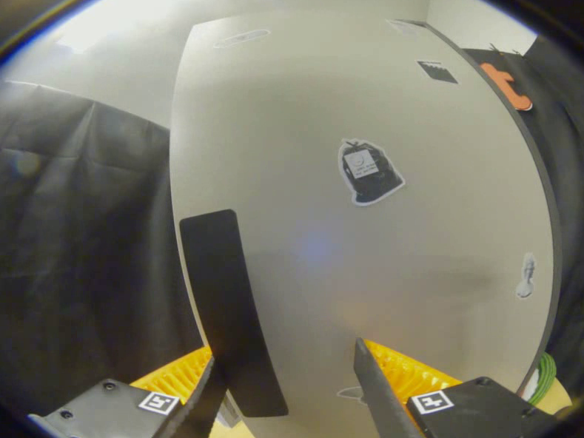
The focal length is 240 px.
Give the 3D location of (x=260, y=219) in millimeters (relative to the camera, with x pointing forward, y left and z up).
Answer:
(147, 19, 0)

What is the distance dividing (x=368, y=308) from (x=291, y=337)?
2.07 inches

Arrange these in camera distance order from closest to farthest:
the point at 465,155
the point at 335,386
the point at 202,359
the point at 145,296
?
the point at 202,359 → the point at 335,386 → the point at 465,155 → the point at 145,296

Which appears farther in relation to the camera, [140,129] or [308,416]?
[140,129]

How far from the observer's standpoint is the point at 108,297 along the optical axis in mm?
528

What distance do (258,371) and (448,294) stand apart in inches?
5.23

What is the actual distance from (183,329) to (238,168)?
2.856 ft

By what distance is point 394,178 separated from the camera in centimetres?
14.8

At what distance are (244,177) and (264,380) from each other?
0.140m

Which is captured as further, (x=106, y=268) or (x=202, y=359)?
(x=106, y=268)

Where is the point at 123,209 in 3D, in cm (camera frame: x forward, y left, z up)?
(67.1, 56.0, 5.8)

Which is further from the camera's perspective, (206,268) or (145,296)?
(145,296)

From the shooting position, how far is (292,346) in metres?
0.131

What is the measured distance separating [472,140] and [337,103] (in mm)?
117

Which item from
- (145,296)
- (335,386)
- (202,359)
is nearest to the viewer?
(202,359)

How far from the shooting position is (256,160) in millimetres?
155

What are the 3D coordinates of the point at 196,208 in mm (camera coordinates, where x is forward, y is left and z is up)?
(151, 62, 9)

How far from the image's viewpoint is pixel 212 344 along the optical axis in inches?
4.14

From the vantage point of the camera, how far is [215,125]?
163 millimetres

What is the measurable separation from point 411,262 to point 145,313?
0.817 m

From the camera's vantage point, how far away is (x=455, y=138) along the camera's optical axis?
152mm

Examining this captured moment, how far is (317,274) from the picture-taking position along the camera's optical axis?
139mm

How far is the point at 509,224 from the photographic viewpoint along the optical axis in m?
0.137
